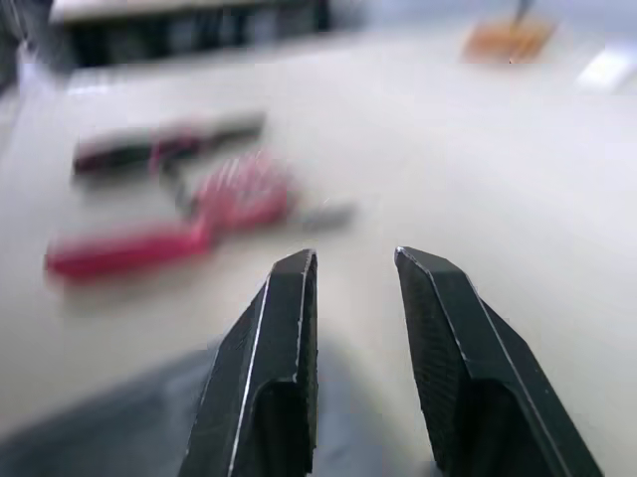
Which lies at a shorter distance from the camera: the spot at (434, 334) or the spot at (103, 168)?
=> The nearer one is the spot at (434, 334).
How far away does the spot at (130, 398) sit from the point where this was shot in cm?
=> Maybe 14.6 cm.
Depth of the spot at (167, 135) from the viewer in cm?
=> That's 32.8 cm.
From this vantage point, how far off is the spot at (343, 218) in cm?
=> The spot at (343, 218) sits about 25.6 cm away.
